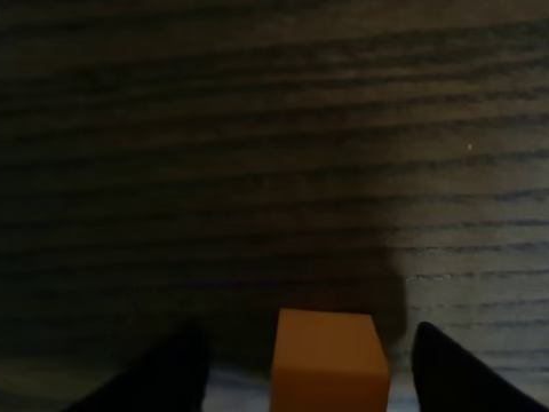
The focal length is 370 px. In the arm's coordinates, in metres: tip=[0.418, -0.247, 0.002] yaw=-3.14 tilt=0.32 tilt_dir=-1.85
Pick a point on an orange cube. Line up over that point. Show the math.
Orange cube: pixel (331, 377)
Spot straight below the gripper: (307, 344)
Gap right in the picture ≈ 0.005 m
Gap up in the picture ≈ 0.003 m
Picture right, in the arm's axes = (cos(yaw), sin(yaw)) = (cos(-3.14), sin(-3.14)) = (-1.000, -0.002)
Picture up, in the arm's axes = (-sin(yaw), cos(yaw)) = (0.002, -1.000)
Move = gap right · picture right + gap up · picture up = 0.005 · (-1.000, -0.002) + 0.003 · (0.002, -1.000) = (-0.005, -0.003) m
Goal = tip + move = (0.418, -0.247) + (-0.005, -0.003) = (0.413, -0.250) m
Distance to move = √((-0.005)² + (-0.003)²) = 0.006 m
Lined up before moving (within 0.02 m)? 0.006 < 0.02, so yes
